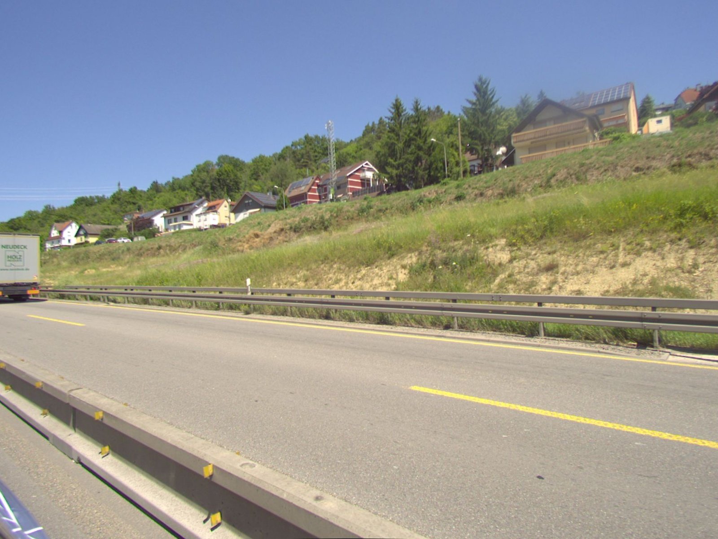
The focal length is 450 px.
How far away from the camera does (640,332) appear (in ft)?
27.5

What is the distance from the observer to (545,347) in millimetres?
8315

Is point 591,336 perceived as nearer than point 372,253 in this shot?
Yes

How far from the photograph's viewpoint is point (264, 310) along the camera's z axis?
15205 millimetres

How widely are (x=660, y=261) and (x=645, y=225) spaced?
1812mm

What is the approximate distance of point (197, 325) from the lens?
12911 millimetres

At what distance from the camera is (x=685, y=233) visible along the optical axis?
1284 cm

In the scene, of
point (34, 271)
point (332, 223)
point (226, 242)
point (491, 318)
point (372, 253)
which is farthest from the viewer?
point (226, 242)

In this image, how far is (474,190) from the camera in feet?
130

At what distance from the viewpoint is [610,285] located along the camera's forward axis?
12400 mm

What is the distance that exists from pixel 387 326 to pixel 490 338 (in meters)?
2.97

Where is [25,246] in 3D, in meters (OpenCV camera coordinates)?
(-19.15, -1.26, 25.41)

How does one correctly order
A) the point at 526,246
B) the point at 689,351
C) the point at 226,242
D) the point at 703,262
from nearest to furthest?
the point at 689,351 → the point at 703,262 → the point at 526,246 → the point at 226,242

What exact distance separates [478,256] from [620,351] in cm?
872

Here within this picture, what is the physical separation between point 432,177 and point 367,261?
4217cm

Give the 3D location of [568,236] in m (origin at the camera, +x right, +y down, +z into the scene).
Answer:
(6.98, -1.07, 15.01)

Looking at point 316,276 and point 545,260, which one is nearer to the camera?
point 545,260

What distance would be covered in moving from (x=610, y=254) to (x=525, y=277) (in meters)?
2.48

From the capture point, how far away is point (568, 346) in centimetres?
819

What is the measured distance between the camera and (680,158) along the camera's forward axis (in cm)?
2765

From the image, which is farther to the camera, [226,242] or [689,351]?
[226,242]

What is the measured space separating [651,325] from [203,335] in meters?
9.30

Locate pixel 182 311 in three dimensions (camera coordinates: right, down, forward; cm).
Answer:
(-703, 161, 1771)
